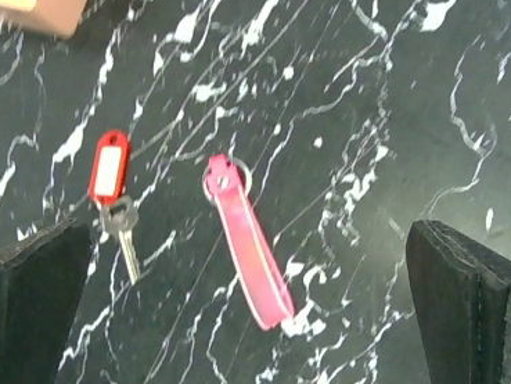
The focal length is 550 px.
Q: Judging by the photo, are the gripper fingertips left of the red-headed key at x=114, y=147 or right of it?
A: right
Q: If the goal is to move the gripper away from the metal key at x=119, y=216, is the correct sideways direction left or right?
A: right
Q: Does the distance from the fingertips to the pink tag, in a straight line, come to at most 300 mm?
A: yep
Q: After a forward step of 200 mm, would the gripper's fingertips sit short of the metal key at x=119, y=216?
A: nope
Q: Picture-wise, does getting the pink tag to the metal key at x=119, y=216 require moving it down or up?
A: up
